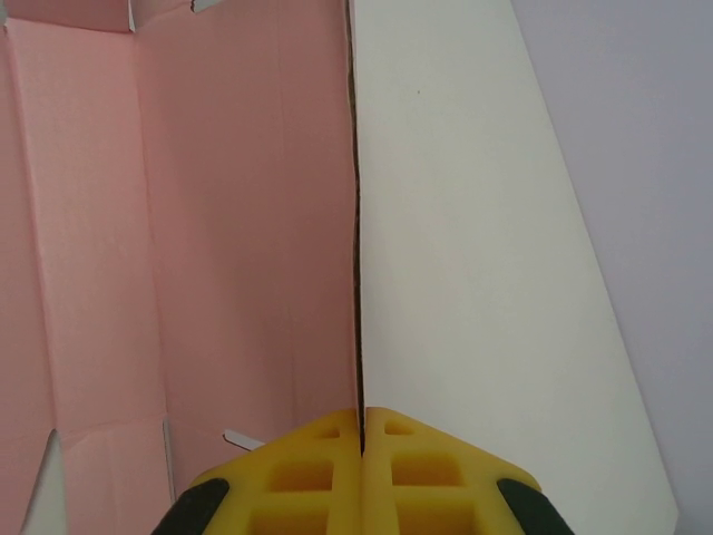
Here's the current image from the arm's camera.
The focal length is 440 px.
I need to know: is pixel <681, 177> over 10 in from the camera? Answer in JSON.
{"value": true}

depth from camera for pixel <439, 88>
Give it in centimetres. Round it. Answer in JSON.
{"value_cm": 36}

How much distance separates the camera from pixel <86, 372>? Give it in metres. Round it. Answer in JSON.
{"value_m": 0.17}

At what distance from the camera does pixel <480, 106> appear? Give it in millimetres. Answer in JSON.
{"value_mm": 392}

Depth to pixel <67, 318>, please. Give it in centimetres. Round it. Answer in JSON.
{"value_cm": 17}

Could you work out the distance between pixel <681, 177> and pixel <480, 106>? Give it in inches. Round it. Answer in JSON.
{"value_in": 8}

